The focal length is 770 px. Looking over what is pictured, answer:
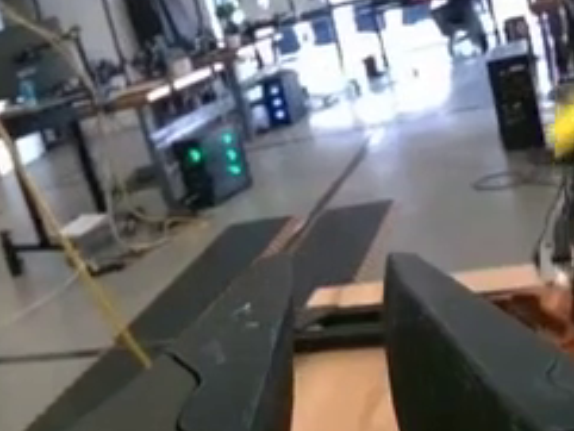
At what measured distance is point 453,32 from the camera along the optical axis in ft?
17.031

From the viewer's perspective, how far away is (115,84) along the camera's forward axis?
4551 millimetres

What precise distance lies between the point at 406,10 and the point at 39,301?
10.128 feet

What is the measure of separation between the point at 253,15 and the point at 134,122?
1351mm

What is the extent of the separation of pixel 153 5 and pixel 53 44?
3.809 ft

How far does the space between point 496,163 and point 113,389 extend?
7.151 ft

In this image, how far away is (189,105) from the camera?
493.4 centimetres

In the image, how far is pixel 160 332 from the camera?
120.54 inches

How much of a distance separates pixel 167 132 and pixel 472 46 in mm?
2164

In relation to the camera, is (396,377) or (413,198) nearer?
(396,377)

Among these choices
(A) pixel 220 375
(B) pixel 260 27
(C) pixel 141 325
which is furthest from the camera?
(B) pixel 260 27

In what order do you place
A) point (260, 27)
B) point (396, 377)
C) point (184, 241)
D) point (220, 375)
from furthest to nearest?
1. point (260, 27)
2. point (184, 241)
3. point (396, 377)
4. point (220, 375)

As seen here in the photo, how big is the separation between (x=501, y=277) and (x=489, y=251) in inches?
79.33

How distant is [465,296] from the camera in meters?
0.089

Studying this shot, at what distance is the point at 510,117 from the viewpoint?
3.911 m

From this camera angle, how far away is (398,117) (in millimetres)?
5288

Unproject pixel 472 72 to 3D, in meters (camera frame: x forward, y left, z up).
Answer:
(5.207, -1.261, 0.978)

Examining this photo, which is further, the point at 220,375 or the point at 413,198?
the point at 413,198

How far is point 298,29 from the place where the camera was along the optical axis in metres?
5.372

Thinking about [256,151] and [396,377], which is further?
[256,151]

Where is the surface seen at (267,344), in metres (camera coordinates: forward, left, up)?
(0.077, 0.002, -0.012)

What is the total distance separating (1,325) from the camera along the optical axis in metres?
3.602

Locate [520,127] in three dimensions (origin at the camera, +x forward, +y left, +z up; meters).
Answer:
(3.916, -1.186, 0.453)
